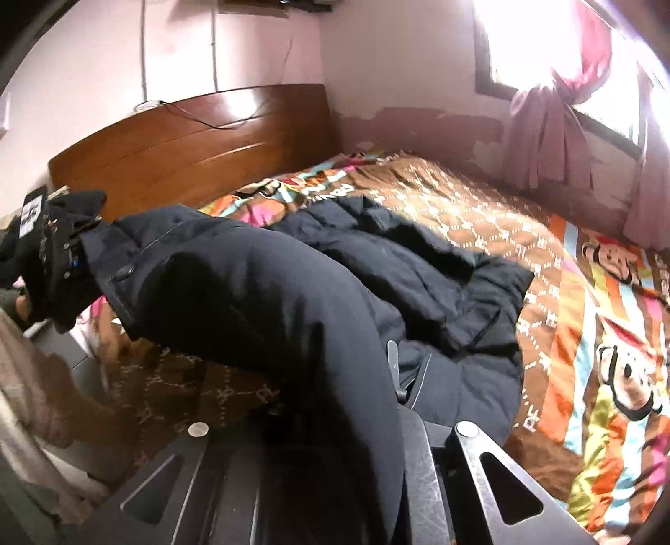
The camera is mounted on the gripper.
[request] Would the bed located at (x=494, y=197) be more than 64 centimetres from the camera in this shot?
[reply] yes
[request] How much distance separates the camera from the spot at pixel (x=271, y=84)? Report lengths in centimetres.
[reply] 94.7 centimetres or so.
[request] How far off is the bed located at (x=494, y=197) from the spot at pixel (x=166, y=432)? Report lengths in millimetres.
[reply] That's roughly 1188 millimetres.
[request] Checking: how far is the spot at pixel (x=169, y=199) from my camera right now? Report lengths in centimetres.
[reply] Roughly 81.1 centimetres from the viewpoint.
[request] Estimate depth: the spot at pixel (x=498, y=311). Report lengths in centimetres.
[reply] It's roughly 30.2 centimetres from the lens.
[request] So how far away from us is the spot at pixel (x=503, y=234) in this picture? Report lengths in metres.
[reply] Roughly 0.534 metres.
